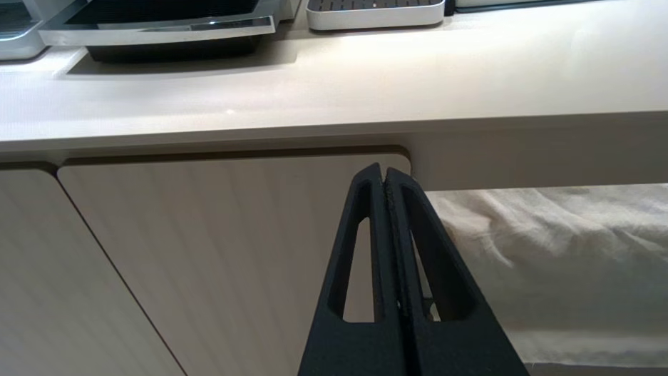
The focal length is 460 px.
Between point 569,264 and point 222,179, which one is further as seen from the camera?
point 569,264

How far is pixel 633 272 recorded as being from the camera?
760mm

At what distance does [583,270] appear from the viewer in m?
0.774

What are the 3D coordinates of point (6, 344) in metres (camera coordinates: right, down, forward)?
(-0.591, 0.283, 0.839)

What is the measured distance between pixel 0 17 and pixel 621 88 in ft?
2.753

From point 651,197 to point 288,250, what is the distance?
0.625m

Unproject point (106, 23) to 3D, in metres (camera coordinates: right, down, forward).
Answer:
(-0.278, -0.201, 0.581)

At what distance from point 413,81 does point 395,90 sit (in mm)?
29

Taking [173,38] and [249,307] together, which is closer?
[173,38]

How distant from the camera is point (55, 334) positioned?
0.793m

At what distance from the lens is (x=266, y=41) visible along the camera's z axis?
2.120 ft

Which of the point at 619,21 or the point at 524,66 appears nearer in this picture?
the point at 524,66

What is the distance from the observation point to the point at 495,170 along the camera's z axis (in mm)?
515

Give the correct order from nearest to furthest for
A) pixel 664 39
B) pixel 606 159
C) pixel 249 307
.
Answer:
pixel 606 159, pixel 664 39, pixel 249 307

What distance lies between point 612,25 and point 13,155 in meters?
0.746

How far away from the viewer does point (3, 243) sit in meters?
0.628

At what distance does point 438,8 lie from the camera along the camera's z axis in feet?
2.047

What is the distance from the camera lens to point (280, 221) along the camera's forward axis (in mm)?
568

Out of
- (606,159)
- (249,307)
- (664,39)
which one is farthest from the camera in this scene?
(249,307)

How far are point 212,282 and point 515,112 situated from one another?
0.457 meters

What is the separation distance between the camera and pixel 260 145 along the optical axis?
1.670ft

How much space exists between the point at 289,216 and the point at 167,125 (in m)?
0.170

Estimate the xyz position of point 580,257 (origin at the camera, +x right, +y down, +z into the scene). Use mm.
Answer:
(415, 118, 769)
